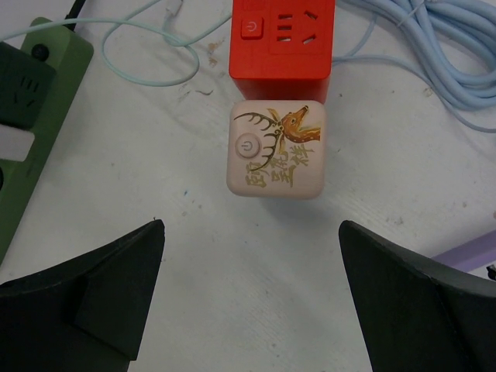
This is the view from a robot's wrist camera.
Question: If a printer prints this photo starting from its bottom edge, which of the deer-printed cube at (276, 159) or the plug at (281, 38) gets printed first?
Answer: the deer-printed cube

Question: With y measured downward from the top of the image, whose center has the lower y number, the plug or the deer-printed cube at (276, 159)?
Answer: the plug

